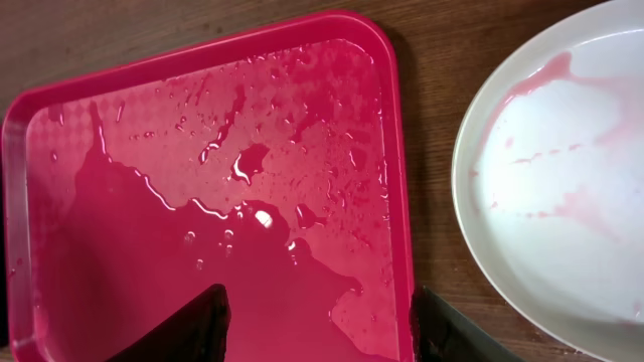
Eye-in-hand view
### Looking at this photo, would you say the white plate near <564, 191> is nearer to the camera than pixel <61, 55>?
yes

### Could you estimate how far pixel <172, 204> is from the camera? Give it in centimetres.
28.3

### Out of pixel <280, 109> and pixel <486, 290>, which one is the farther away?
pixel <280, 109>

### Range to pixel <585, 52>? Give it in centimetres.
18.6

